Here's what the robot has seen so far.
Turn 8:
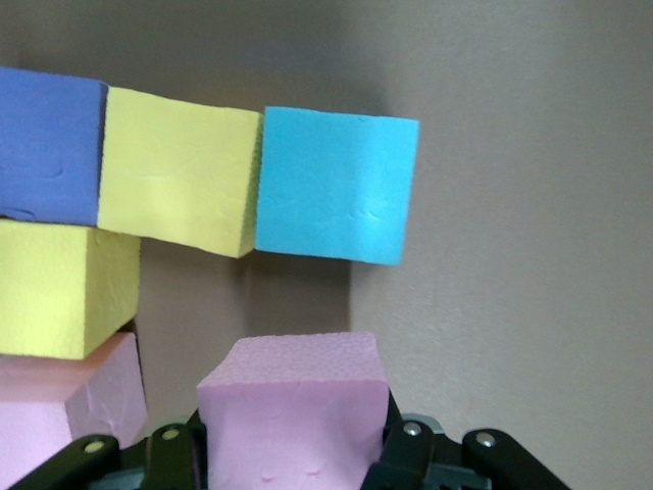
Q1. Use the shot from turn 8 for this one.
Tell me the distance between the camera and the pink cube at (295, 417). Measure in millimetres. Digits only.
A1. 114

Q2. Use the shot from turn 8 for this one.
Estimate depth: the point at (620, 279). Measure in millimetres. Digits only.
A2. 212

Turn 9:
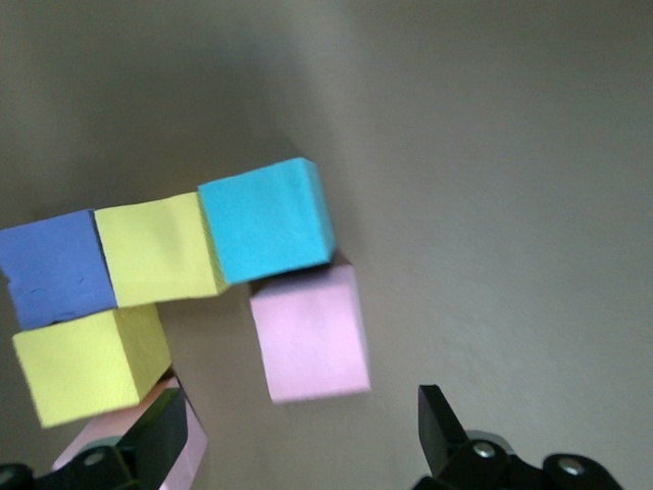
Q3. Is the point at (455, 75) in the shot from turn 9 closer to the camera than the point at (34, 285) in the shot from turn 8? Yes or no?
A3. no

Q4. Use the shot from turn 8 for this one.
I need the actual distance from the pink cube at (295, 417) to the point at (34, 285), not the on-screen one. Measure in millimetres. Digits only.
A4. 129

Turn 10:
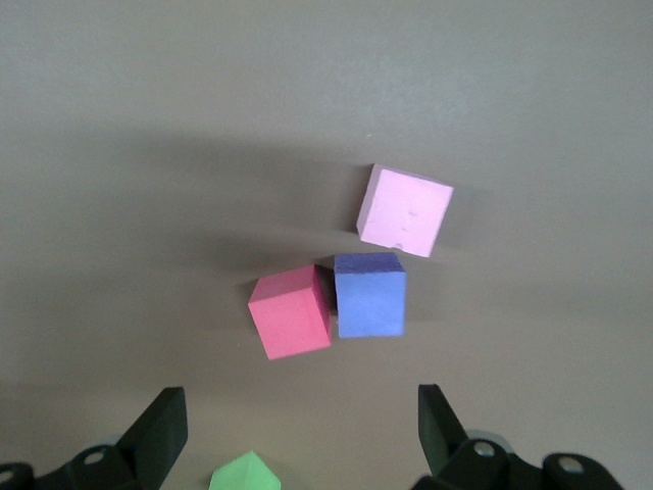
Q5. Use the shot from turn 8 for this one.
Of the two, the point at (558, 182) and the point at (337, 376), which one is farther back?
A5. point at (558, 182)

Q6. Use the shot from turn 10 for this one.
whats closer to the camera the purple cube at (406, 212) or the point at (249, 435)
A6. purple cube at (406, 212)

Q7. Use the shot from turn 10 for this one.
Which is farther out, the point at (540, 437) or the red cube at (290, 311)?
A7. point at (540, 437)

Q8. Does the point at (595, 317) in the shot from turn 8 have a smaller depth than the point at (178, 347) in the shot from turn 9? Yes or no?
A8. yes

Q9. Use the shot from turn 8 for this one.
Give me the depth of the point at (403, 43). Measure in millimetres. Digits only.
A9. 201

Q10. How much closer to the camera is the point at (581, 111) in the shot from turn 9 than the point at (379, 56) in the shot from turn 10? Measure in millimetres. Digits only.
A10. 91

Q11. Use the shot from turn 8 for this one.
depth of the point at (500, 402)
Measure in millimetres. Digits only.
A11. 227

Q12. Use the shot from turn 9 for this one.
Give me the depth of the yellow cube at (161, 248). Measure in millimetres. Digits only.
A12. 220

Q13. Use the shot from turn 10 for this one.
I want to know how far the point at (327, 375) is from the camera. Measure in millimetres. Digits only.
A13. 437

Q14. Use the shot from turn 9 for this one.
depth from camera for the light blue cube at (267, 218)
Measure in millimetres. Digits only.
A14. 212

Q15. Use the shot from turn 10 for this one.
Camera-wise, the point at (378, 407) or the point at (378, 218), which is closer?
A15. point at (378, 218)

